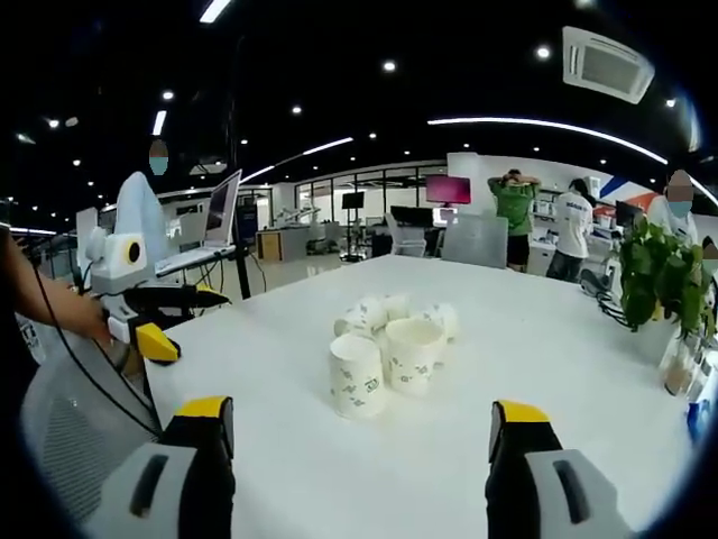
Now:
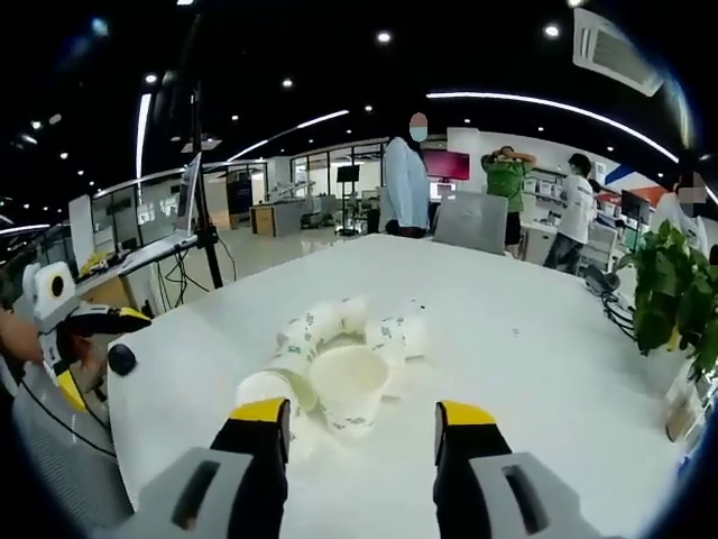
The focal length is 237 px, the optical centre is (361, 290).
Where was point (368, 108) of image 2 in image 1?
[372, 135]
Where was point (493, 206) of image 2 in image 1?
[493, 227]
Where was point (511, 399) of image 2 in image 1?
[529, 364]
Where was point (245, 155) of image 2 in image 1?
[251, 180]
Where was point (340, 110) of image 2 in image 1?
[345, 137]
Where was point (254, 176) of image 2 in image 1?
[259, 202]
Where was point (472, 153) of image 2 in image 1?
[472, 177]
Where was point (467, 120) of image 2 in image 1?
[466, 145]
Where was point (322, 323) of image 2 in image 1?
[373, 313]
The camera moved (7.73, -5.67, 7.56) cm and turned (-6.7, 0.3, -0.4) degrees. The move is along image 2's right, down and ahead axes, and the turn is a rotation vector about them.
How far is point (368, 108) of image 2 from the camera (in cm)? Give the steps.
Same point in image 1: (372, 135)
Lens distortion: too large to triangulate
Depth by eye ≈ 322.4 cm
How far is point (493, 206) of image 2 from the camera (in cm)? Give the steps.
Same point in image 1: (493, 227)
Lens distortion: too large to triangulate
Depth by eye ≈ 121.3 cm
